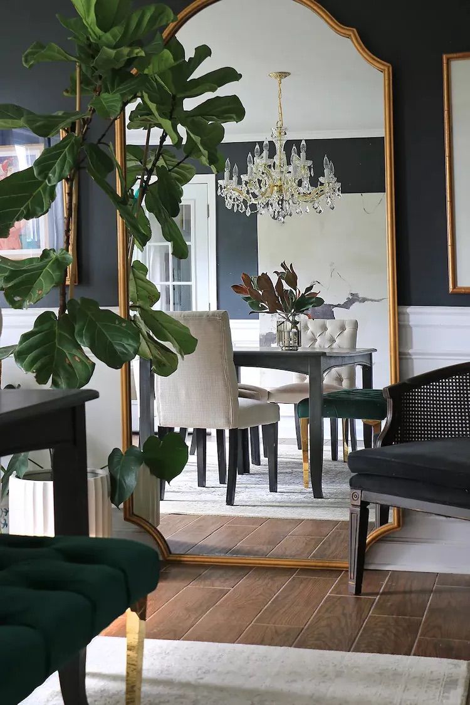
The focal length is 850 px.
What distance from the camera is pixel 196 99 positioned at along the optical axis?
344cm

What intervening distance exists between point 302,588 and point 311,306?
1061 millimetres

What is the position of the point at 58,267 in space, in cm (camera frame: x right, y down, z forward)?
(-54, -26, 263)

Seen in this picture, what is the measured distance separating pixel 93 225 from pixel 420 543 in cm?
185

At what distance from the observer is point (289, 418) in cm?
339

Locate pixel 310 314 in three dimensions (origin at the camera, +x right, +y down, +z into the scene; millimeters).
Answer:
(295, -147, 3332)

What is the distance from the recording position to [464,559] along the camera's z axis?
10.7 ft

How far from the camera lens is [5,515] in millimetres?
3590

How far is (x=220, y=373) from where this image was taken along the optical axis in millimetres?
3477

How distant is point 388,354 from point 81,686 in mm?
1758

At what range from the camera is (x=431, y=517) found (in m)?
3.30

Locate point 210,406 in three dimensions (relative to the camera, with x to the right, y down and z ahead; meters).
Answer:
(-0.10, 0.22, 3.50)

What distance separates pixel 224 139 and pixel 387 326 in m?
0.97

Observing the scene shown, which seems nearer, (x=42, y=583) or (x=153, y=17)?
(x=42, y=583)

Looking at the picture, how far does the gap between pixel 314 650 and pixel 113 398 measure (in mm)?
1445

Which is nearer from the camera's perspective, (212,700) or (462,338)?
(212,700)

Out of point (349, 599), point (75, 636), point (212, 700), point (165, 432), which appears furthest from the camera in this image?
point (165, 432)

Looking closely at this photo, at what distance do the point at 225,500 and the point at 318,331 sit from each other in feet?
2.55

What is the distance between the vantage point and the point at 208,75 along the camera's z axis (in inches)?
110

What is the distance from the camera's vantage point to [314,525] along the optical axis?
3.39 m

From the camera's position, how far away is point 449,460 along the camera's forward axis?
8.86 feet

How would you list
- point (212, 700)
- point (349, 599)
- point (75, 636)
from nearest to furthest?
point (75, 636) < point (212, 700) < point (349, 599)
